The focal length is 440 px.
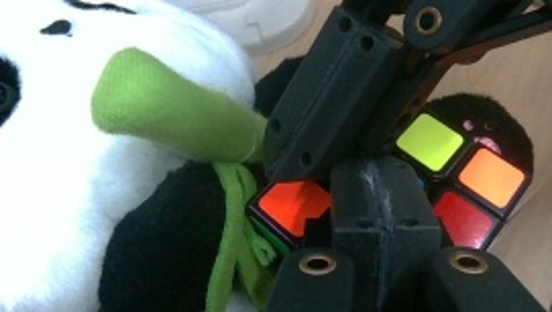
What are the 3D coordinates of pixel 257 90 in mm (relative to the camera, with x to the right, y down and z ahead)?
(-6, -24, 170)

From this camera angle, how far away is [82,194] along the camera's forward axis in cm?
12.5

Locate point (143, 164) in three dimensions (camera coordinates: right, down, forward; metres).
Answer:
(-0.037, 0.002, 0.129)

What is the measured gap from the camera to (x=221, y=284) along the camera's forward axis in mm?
96

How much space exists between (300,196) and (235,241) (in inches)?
0.79

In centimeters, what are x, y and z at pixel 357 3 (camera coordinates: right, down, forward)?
(1.8, -3.3, 9.6)

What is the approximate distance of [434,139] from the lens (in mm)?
105

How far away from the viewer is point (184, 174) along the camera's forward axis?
12.2 centimetres

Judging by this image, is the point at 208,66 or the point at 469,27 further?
the point at 208,66

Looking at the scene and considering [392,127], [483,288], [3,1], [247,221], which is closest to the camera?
[483,288]

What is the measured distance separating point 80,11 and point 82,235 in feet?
0.24

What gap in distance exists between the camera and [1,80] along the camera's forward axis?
5.28 inches

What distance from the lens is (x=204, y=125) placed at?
107 millimetres

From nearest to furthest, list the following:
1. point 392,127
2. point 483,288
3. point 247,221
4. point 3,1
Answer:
point 483,288, point 392,127, point 247,221, point 3,1

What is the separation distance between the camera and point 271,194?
111 millimetres

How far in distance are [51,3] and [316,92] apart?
11.0 centimetres

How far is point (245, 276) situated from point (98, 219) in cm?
5.0

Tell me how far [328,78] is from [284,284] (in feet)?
0.15

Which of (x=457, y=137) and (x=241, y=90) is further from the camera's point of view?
(x=241, y=90)

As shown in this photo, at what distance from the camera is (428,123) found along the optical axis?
0.11 m

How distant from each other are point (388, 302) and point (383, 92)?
4.5 cm

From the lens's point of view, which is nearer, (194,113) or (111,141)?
(194,113)

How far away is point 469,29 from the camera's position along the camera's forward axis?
0.08m
